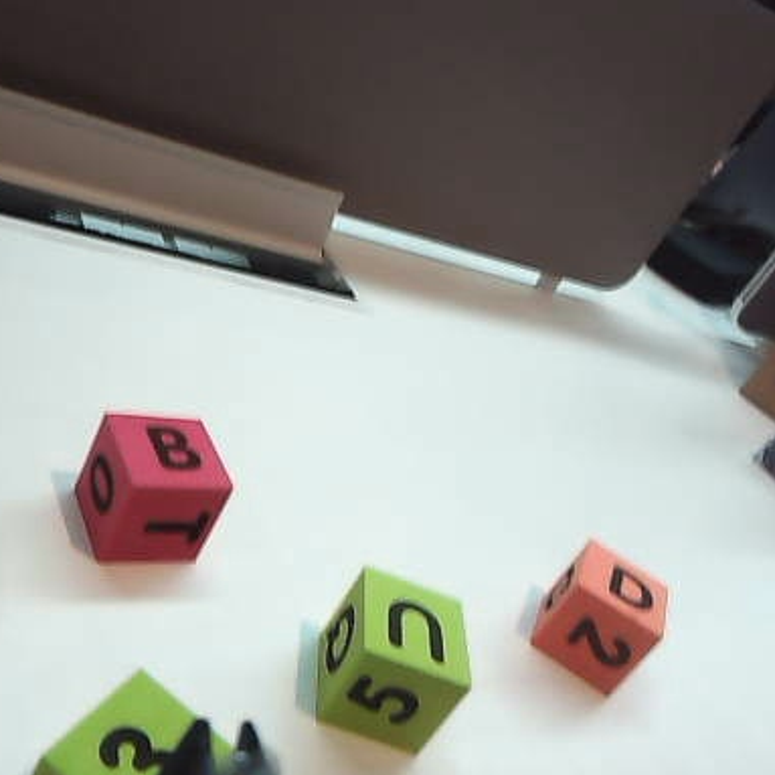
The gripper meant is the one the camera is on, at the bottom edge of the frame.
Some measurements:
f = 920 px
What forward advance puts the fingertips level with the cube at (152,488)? 10.5 inches
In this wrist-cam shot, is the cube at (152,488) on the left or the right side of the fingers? left
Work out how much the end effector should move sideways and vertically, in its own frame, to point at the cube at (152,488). 2.5 inches left; 6.1 inches down
